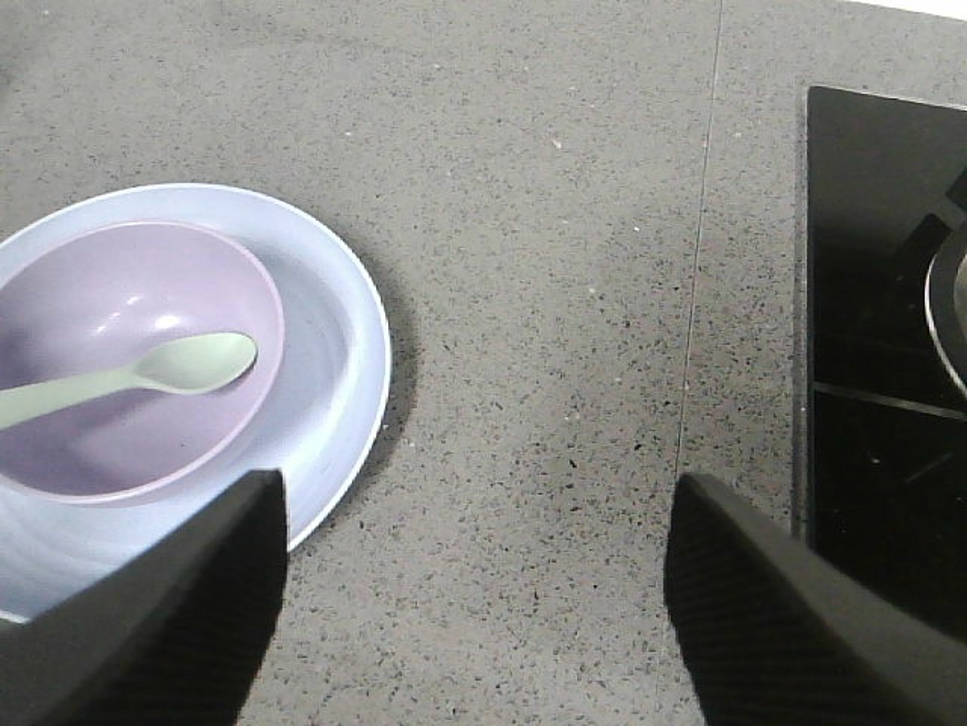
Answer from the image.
The horizontal offset in the image from the tool tip to the plate located at (313, 430) is 7.7 cm to the left.
Compared with the jaws, the lavender bowl located at (126, 288) is off to the left.
The along-axis distance from the fingertips to the lavender bowl located at (126, 288) works out to 24.9 cm.
The forward offset of the plate located at (313, 430) from the gripper's fingertips along the gripper's pointing direction is 20.5 cm.
